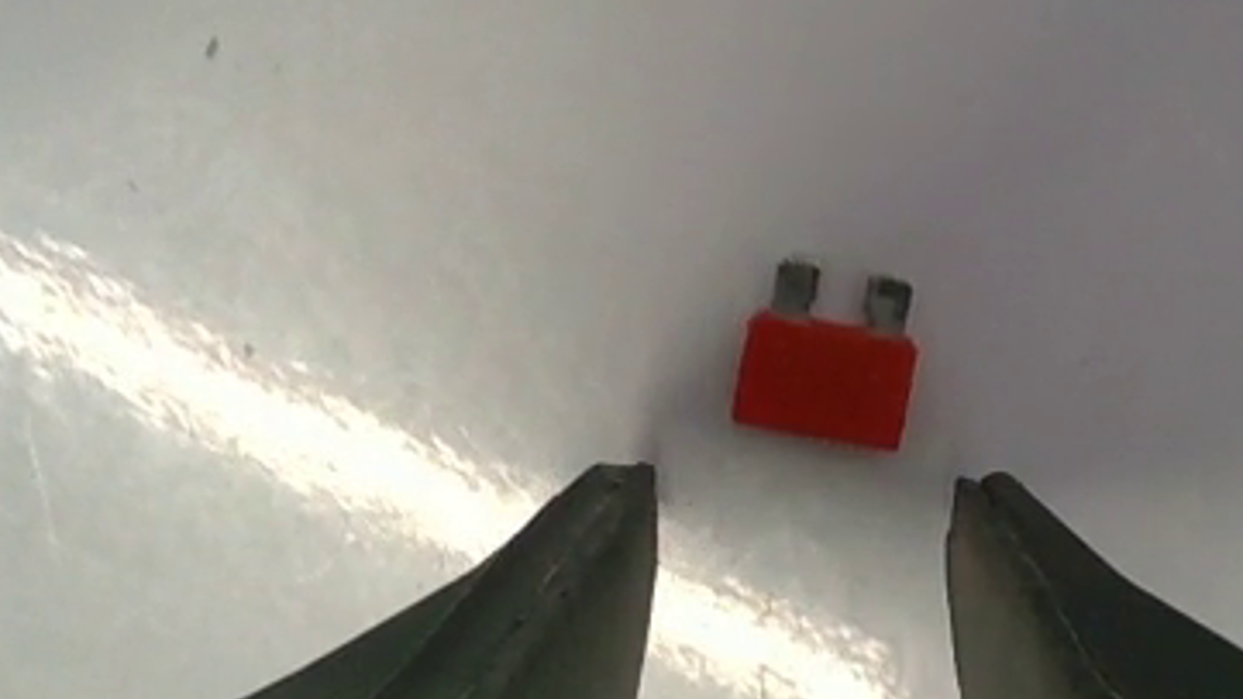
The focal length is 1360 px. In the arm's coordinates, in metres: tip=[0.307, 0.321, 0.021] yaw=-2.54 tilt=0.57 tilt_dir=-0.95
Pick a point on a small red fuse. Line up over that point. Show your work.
Small red fuse: pixel (828, 380)
Spot straight below the gripper: (778, 472)
Gap right in the image ≈ 0.006 m
Gap up in the image ≈ 0.012 m
Image right, in the arm's axes = (cos(yaw), sin(yaw)) = (cos(-2.54), sin(-2.54)) = (-0.824, -0.566)
Image up, in the arm's axes = (-sin(yaw), cos(yaw)) = (0.566, -0.824)
Move = gap right × image right + gap up × image up = 0.006 × (-0.824, -0.566) + 0.012 × (0.566, -0.824) = (0.002, -0.013) m
Goal = tip + move = (0.307, 0.321) + (0.002, -0.013) = (0.309, 0.308) m
Length of the move = √(0.002² + (-0.013)²) = 0.013 m
Lined up before the move (within 0.02 m)? 0.013 < 0.02, so yes
